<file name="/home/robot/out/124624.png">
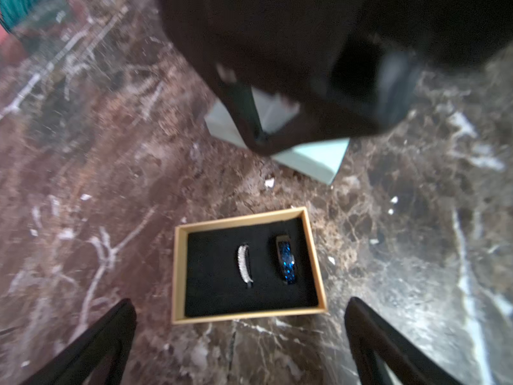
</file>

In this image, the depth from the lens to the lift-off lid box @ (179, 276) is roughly 12.1 cm.
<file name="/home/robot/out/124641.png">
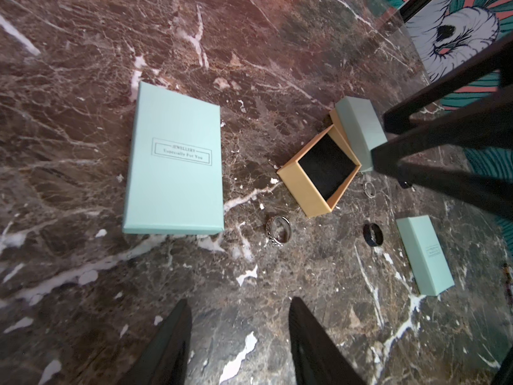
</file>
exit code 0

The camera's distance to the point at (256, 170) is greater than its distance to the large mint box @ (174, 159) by 6.8 cm.
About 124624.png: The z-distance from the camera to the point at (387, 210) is 14.3 cm.
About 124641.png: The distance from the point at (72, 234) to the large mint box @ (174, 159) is 6.3 cm.
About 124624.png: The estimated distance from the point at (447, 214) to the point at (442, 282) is 3.8 cm.
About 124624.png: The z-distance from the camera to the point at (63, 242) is 16.2 cm.
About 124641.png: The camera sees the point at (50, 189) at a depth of 10.4 cm.
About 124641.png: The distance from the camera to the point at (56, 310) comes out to 9.4 cm.
